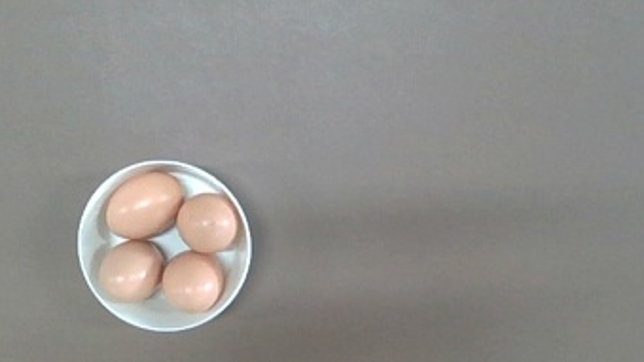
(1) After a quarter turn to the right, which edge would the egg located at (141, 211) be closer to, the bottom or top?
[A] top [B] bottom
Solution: A
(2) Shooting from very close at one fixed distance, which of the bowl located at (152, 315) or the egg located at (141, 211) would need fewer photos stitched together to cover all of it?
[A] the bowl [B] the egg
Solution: B
